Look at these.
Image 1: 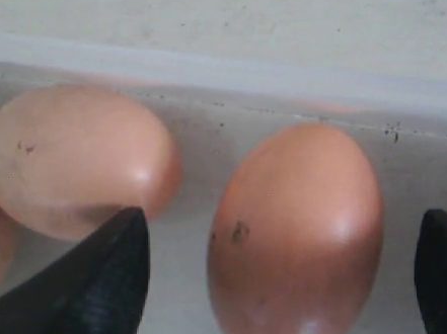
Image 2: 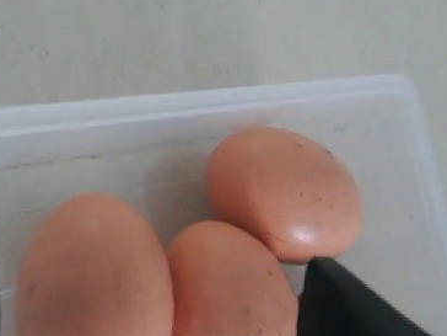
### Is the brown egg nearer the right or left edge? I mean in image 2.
left

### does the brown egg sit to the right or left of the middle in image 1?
right

